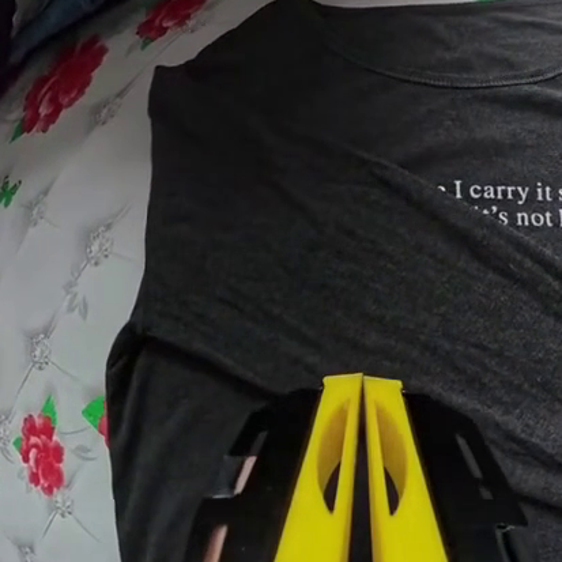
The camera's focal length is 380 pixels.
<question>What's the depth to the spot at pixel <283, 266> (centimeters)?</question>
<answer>25.6 centimeters</answer>
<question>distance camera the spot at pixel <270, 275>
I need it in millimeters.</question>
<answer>258 millimeters</answer>
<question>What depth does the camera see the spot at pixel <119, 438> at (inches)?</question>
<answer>11.1 inches</answer>
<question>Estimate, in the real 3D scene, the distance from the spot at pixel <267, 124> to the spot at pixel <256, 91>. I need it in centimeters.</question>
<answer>3.5 centimeters</answer>
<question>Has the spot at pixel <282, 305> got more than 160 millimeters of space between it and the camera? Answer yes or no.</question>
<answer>yes</answer>
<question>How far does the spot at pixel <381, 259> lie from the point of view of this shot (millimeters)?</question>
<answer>234 millimeters</answer>
